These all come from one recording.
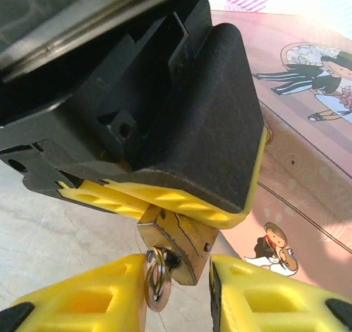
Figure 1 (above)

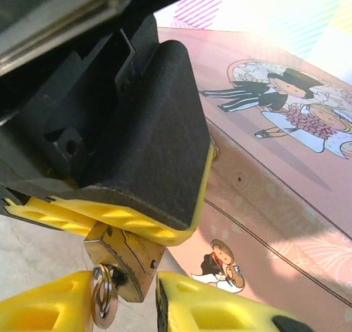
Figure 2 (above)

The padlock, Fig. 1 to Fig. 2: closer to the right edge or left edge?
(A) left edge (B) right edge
A
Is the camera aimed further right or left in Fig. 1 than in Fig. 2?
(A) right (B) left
B
